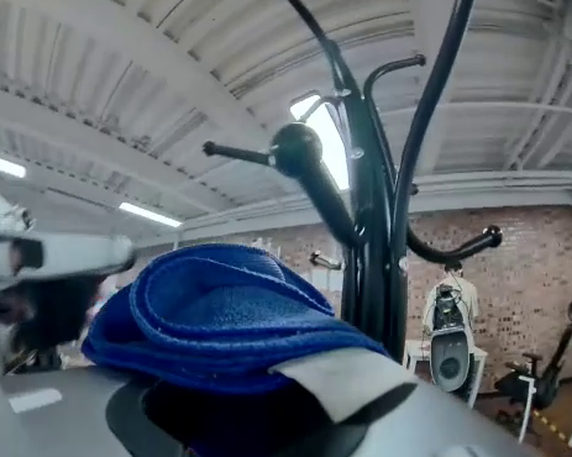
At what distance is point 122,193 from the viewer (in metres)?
2.870

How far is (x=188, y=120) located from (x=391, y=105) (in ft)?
6.265

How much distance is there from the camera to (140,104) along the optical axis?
131.0 centimetres

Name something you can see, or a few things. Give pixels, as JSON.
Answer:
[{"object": "pole", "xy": [376, 231]}, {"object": "cloth", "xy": [222, 318]}]

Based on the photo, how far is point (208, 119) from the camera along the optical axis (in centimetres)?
166.0

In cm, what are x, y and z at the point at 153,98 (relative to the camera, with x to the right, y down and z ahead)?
(-113.8, -126.9, 129.7)

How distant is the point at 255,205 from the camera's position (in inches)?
105.79

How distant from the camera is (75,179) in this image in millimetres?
2127

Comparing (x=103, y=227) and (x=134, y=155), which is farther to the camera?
(x=103, y=227)

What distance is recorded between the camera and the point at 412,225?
218.0 cm

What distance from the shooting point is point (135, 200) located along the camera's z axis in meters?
3.172

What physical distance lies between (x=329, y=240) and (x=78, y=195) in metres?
4.557

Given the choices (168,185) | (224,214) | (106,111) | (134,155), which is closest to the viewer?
(106,111)

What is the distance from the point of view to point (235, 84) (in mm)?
1336

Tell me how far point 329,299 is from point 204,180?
2.509 meters

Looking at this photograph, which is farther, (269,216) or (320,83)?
(269,216)

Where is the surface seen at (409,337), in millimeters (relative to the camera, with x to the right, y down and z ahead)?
(1447, 1157, 1789)

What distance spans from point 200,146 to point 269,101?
1.008 m
